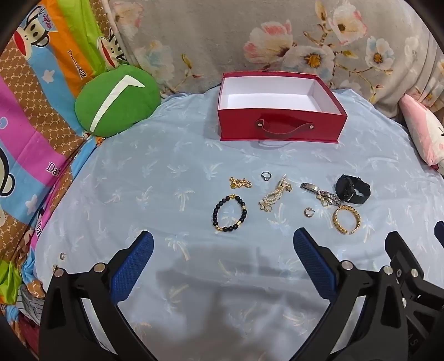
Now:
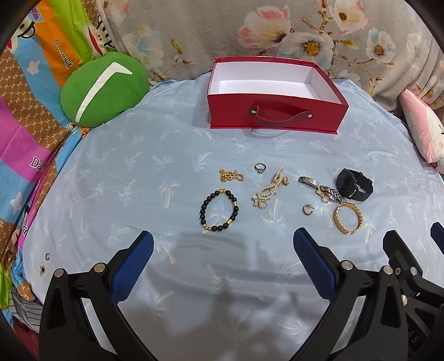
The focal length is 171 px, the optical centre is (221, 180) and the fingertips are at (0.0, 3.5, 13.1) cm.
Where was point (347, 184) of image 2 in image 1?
[347, 189]
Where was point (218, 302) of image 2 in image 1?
[228, 294]
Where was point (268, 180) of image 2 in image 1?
[273, 187]
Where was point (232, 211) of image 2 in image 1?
[241, 214]
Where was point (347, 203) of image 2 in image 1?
[346, 206]
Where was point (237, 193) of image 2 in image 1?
[246, 198]
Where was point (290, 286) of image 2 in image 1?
[294, 281]
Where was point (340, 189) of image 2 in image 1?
[339, 193]
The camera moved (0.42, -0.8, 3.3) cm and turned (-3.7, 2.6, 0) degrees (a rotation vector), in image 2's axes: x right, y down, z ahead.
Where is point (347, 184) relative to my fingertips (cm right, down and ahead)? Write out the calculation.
In image 1: (347, 189)
Lens distortion: too large to triangulate
Estimated depth: about 23.4 cm
Right of the camera: about 21.4 cm
Down from the camera: about 0.7 cm
Offset = (right, down, depth) - fingertips = (21.4, 0.7, 23.4) - (0.0, 3.5, 13.1) = (21.4, -2.8, 10.3) cm
If I closed now, would that point be between the fingertips? no
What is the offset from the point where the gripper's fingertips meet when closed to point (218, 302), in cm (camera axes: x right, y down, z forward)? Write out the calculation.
In image 1: (228, 294)
Lens distortion: too large to triangulate
Estimated depth: about 17.4 cm
Right of the camera: about -0.4 cm
Down from the camera: about 15.3 cm
Offset = (right, down, depth) - fingertips = (-0.4, 15.3, 17.4) - (0.0, 3.5, 13.1) = (-0.4, 11.8, 4.3) cm
If I closed now, would that point be between the fingertips? no
